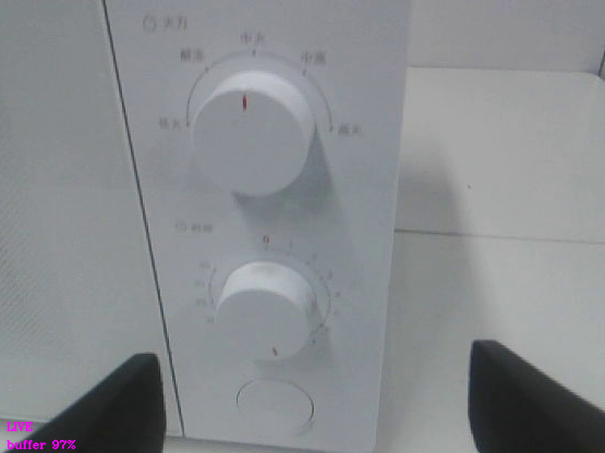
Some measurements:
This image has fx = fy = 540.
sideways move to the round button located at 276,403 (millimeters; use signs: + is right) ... -13
